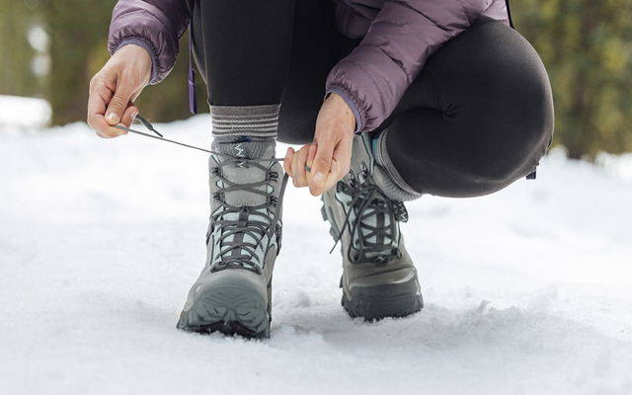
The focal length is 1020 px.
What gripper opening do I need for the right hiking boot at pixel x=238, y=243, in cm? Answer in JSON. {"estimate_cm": 8.5}
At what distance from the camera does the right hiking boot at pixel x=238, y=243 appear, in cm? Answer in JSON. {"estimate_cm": 116.1}
